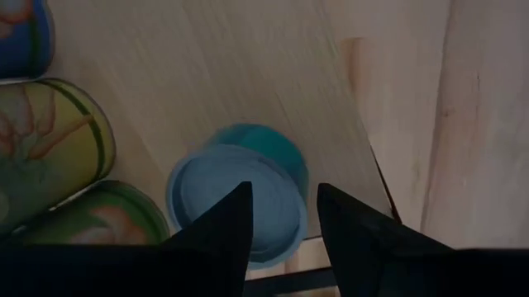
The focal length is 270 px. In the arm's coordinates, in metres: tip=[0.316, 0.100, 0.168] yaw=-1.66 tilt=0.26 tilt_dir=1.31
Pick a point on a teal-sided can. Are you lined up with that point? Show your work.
Teal-sided can: pixel (276, 198)
Going straight down, the gripper lands at: (293, 192)
Gap right in the image ≈ -0.008 m
Gap up in the image ≈ -0.007 m
Image right, in the arm's axes = (cos(yaw), sin(yaw)) = (cos(-1.66), sin(-1.66)) = (-0.089, -0.996)
Image up, in the arm's axes = (-sin(yaw), cos(yaw)) = (0.996, -0.089)
Move = gap right · image right + gap up · image up = -0.008 · (-0.089, -0.996) + (-0.007) · (0.996, -0.089) = (-0.006, 0.009) m
Target = tip + move = (0.316, 0.100) + (-0.006, 0.009) = (0.310, 0.109) m
Length of the move = √((-0.006)² + 0.009²) = 0.011 m
Lined up (within 0.02 m)? 0.011 < 0.02, so yes
